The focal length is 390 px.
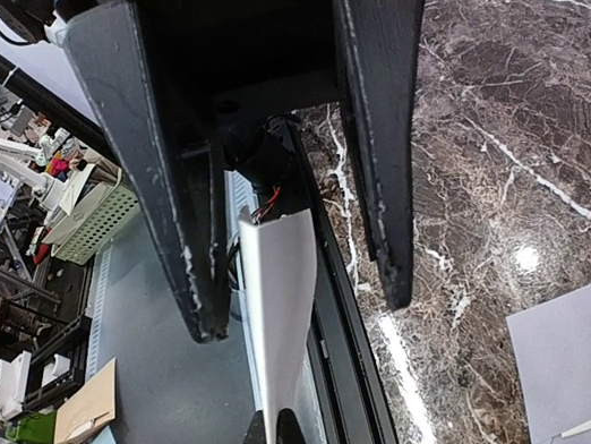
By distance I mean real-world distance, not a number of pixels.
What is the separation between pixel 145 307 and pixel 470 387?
1.527 feet

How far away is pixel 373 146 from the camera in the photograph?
7.2 cm

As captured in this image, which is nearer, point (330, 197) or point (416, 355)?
point (416, 355)

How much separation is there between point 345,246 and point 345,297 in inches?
2.16

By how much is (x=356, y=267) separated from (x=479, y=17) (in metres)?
0.363

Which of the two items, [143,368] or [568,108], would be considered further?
[143,368]

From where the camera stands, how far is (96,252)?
2.571 ft

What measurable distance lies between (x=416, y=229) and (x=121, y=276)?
52.8cm

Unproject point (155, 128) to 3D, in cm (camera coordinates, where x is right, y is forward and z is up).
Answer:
(-2.8, 7.3, 1.9)

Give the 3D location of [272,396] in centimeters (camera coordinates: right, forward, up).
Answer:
(-0.5, 8.5, -4.1)

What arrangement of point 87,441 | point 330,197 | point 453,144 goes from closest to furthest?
point 453,144 → point 330,197 → point 87,441

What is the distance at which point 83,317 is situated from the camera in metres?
0.634

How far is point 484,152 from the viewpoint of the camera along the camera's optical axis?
331mm

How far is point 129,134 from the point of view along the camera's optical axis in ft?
0.240

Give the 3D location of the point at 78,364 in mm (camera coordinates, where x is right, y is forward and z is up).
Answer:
(-396, 603, -262)

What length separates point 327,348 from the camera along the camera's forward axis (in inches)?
13.11

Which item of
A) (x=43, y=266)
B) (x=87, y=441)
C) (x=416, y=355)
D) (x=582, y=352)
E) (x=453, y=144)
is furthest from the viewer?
(x=43, y=266)

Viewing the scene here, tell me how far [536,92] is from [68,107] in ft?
2.224

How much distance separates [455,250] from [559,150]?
0.132m

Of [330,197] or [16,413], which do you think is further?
[16,413]

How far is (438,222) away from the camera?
0.328 metres

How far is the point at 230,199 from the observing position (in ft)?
1.746

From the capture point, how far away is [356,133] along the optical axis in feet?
0.245
